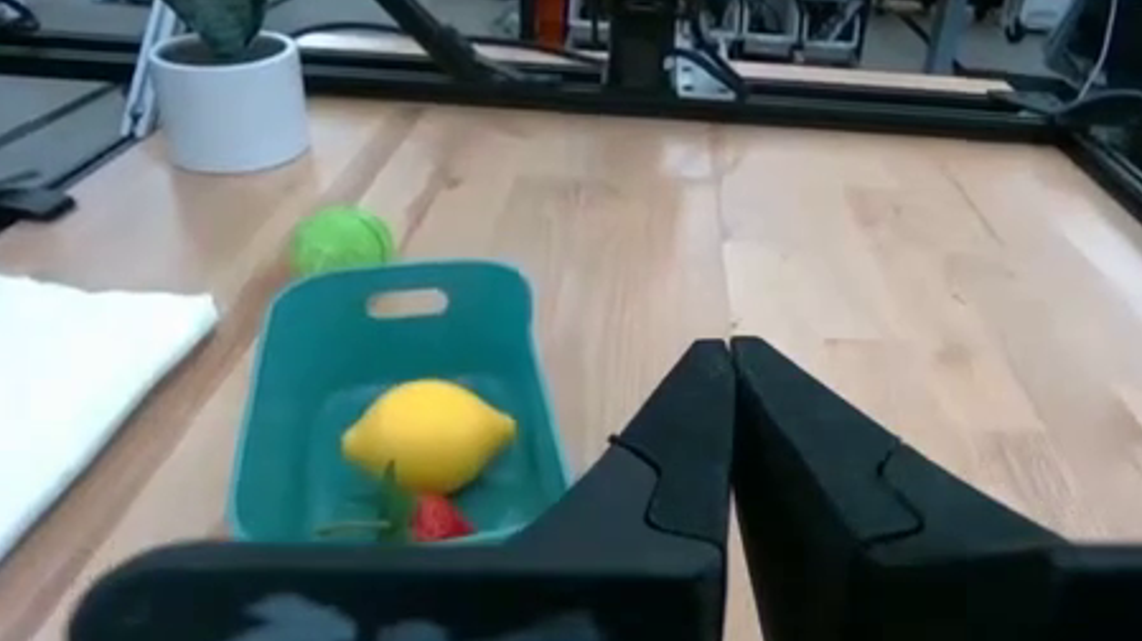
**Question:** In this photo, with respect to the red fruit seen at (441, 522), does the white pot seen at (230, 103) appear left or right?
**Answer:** left

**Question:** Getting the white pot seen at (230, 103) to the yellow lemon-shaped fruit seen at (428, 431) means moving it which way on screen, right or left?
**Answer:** right

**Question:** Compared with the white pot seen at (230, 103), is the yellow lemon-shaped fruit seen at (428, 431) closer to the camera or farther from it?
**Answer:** closer

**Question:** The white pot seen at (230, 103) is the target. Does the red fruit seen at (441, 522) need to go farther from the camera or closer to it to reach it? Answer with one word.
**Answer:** farther

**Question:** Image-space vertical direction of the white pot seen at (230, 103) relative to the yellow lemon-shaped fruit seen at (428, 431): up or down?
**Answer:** up

